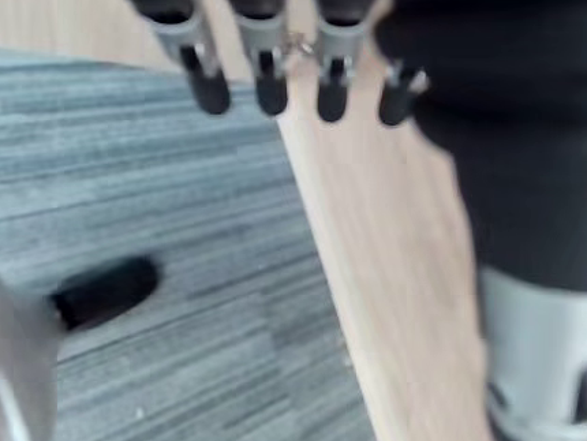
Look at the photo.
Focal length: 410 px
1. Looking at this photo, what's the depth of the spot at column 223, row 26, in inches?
18.2
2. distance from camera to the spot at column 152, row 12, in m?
0.100
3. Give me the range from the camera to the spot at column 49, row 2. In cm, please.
40.6
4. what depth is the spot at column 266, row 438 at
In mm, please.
597
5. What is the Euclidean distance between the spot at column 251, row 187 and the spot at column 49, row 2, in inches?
13.1
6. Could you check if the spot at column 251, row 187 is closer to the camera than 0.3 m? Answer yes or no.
no
